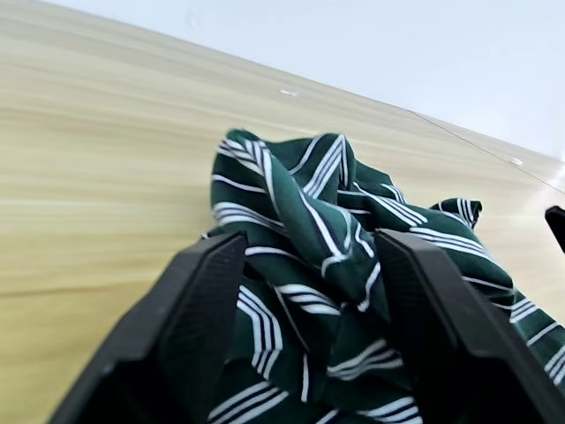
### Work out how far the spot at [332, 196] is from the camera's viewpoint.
15.1cm

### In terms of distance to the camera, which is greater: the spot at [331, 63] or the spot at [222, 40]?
the spot at [331, 63]

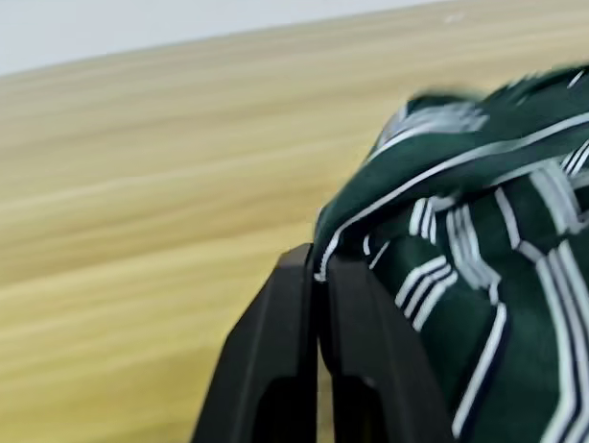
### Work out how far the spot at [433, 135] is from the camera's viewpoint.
11.0cm

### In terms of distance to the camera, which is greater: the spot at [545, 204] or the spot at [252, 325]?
the spot at [545, 204]

